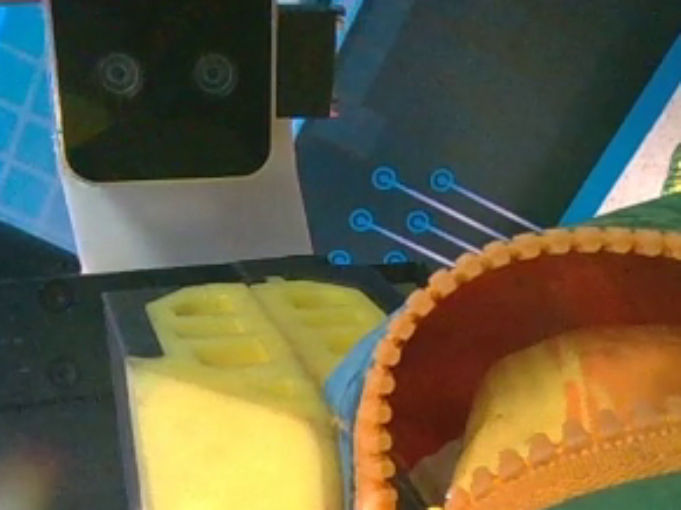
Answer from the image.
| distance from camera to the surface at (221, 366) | 0.140 m. |
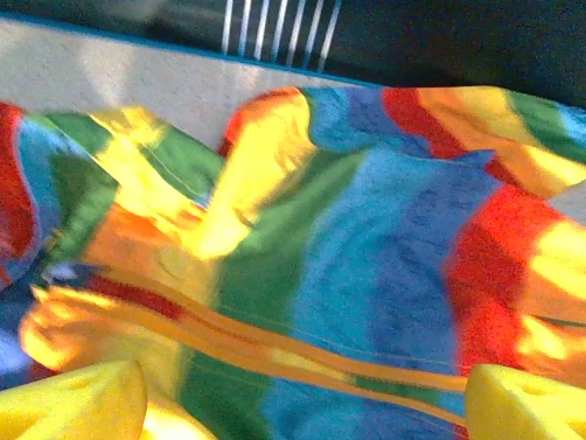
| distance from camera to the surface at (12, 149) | 0.283 m. |
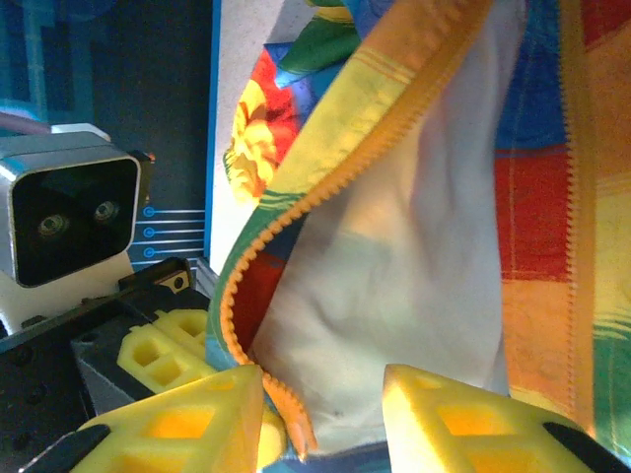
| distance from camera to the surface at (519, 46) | 0.175 m. |
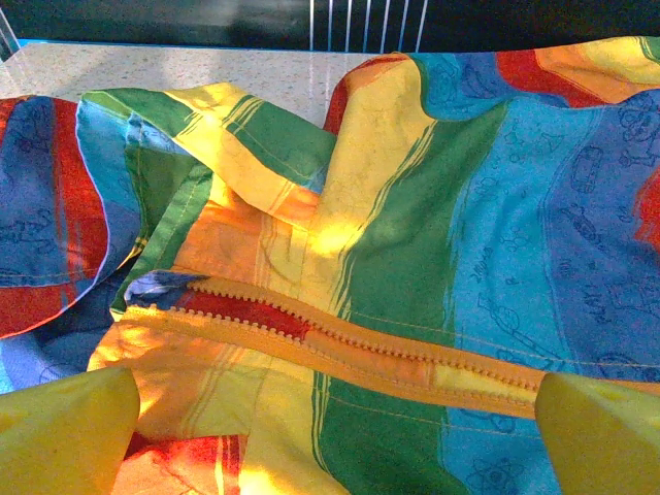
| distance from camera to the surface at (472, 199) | 0.229 m. |
